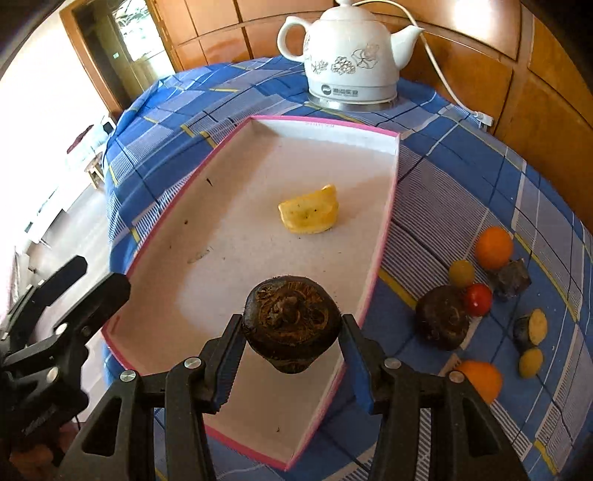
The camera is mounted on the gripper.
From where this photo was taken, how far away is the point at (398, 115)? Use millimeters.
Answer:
258 millimeters
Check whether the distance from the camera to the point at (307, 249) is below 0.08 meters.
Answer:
no
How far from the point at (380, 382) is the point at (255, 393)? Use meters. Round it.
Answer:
0.10 meters
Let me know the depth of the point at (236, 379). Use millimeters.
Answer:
138 millimeters
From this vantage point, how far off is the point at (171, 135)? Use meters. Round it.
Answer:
0.30 meters
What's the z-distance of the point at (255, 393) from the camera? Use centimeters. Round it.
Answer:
13 centimeters
